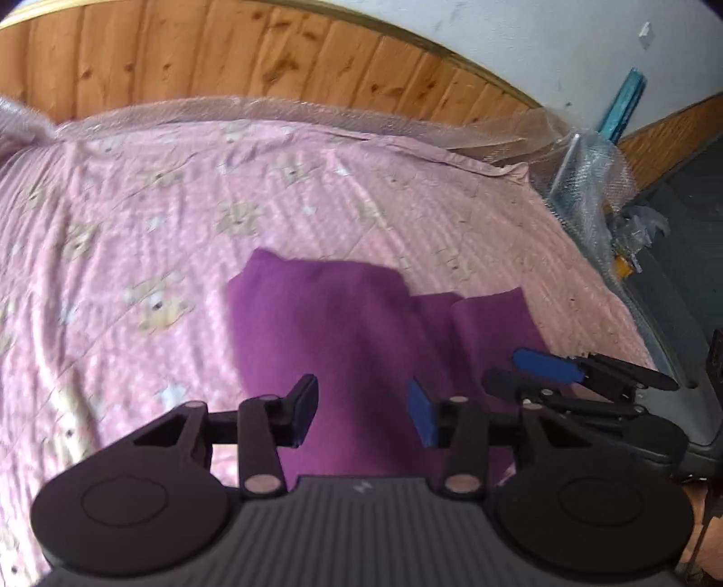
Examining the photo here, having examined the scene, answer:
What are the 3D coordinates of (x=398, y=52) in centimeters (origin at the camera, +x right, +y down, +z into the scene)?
(5.8, -43.0, 44.1)

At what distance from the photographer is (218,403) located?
0.22 m

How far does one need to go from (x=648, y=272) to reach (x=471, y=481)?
191.0cm

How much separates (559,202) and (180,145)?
0.95m

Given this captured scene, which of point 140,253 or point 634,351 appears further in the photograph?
point 634,351

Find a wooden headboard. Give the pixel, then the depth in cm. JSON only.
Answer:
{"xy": [225, 67], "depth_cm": 36.3}

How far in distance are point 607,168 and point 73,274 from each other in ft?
3.98

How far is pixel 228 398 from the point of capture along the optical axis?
0.23 metres

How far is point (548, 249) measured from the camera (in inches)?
23.75

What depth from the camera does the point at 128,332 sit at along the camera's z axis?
21.9cm

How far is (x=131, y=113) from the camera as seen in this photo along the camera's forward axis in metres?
0.33

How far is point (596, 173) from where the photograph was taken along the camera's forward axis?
2.553ft

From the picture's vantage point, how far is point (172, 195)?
1.034 feet

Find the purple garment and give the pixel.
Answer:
[361, 326]

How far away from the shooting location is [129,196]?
289 millimetres

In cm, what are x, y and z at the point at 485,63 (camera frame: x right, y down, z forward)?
(24.0, -49.1, 50.8)

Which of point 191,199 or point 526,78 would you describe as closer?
point 191,199

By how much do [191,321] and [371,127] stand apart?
0.47 meters

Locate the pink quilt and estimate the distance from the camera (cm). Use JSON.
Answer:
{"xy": [134, 270], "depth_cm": 24.9}

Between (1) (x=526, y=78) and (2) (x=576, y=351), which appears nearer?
(2) (x=576, y=351)
